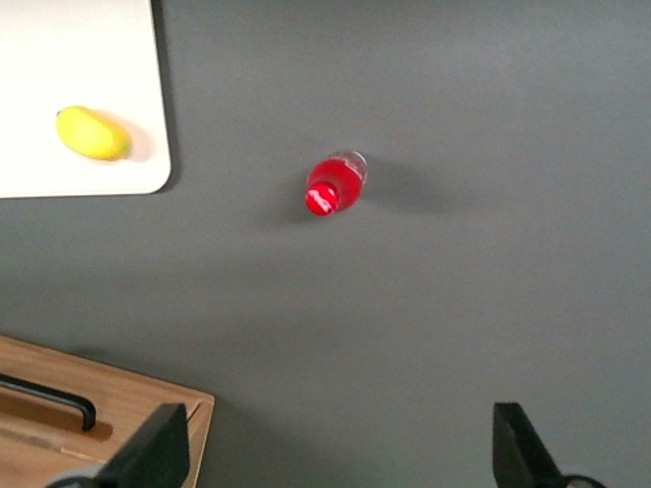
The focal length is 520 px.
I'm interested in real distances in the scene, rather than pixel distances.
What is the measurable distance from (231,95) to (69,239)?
0.278m

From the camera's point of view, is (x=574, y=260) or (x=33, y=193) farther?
(x=33, y=193)

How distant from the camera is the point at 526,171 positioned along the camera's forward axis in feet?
1.892

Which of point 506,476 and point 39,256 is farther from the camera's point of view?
point 39,256

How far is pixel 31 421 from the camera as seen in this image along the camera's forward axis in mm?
580

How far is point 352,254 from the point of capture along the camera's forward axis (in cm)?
62.9

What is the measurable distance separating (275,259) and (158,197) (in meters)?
0.159

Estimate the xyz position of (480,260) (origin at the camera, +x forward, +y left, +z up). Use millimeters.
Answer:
(611, -186, -20)

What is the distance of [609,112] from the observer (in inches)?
21.58

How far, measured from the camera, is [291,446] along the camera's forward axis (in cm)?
71.1

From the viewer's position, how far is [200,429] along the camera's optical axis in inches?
26.15

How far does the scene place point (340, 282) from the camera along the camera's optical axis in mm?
640

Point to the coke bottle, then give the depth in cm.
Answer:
(336, 186), 43.9 cm

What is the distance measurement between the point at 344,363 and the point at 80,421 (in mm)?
305

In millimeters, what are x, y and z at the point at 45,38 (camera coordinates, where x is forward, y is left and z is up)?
(609, 318, 234)

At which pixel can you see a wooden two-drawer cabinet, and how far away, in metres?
[53,428], 0.577 metres

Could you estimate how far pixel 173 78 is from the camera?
602 mm

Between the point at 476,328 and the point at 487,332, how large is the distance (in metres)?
0.014

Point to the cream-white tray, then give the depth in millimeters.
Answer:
(11,59), 621 millimeters

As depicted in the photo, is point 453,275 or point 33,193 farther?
point 33,193

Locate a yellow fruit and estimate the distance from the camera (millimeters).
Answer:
(93, 134), 584 millimeters
